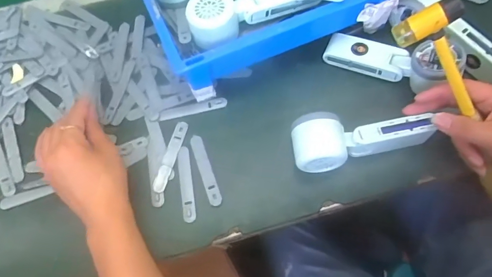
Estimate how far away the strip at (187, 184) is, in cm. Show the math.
Edges: (182, 146), (190, 223)
True size ~ 9.2 cm
Apparent size = sqrt((190 - 182)**2 + (223 - 146)**2) = 77 px
Focal length ~ 390 px
Distance from the camera = focal length * true size / apparent size = 390 * 9.2 / 77 = 46.6 cm
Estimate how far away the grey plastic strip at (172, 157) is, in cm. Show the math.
Edges: (184, 122), (156, 192)
True size ~ 9.3 cm
Apparent size = sqrt((184 - 156)**2 + (192 - 122)**2) = 75 px
Distance from the camera = focal length * true size / apparent size = 390 * 9.3 / 75 = 48.4 cm
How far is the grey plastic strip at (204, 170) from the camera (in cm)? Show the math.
Edges: (194, 135), (217, 206)
True size ~ 9.0 cm
Apparent size = sqrt((217 - 194)**2 + (206 - 135)**2) = 75 px
Distance from the camera = focal length * true size / apparent size = 390 * 9.0 / 75 = 46.8 cm
